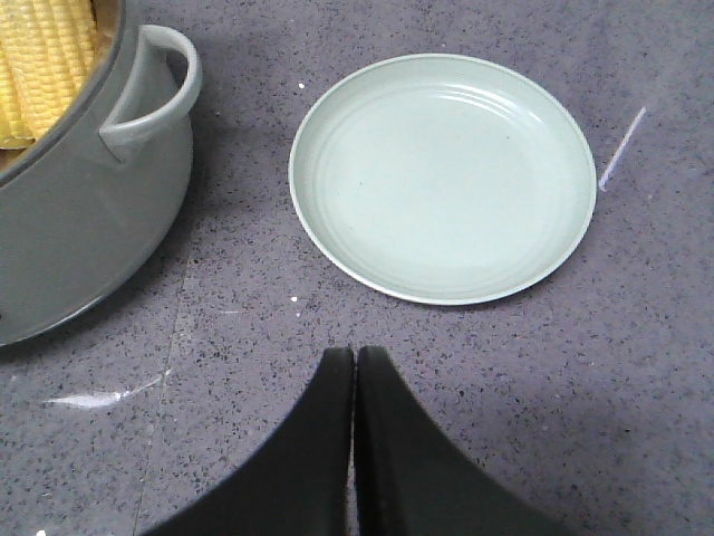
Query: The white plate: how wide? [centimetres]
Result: 19.5
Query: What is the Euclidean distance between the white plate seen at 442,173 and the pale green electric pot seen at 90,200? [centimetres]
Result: 21.8
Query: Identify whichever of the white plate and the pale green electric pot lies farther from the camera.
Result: white plate
